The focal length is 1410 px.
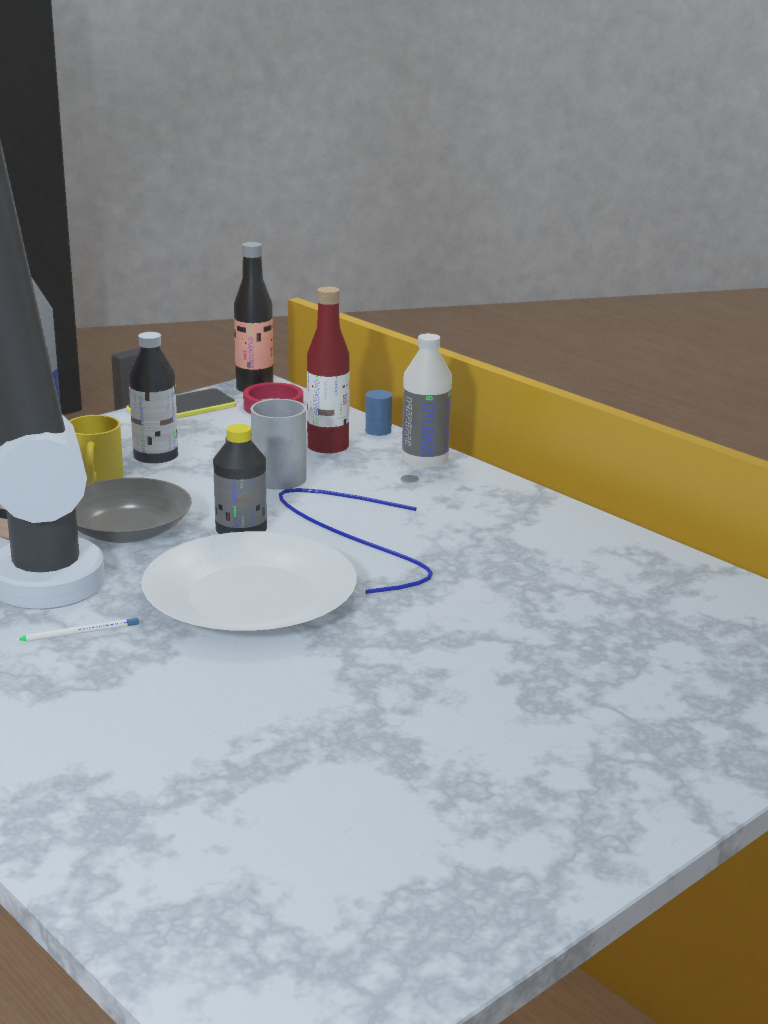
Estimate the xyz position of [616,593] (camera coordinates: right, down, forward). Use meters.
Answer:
(0.270, 0.095, 1.637)

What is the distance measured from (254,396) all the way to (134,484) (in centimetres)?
41.0

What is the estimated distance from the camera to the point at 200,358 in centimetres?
490.6

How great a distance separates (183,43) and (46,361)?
3.695m

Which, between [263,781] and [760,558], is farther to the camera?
[760,558]

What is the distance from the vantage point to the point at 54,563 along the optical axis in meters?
1.581

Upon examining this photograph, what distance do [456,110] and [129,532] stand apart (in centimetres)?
389.8

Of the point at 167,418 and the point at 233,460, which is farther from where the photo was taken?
the point at 167,418

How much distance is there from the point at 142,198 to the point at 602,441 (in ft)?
11.587

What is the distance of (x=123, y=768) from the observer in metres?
1.304

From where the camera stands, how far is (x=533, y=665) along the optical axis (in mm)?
1486

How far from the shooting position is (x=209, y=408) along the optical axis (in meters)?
2.143

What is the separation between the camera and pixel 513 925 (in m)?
1.121

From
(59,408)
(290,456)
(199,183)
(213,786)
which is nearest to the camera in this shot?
(213,786)

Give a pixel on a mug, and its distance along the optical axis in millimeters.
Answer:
[100, 446], 1861 millimeters

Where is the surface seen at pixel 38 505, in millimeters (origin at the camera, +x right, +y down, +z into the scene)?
(-375, -7, 1530)

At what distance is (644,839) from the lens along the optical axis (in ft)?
4.014

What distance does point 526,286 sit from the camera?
5594 mm
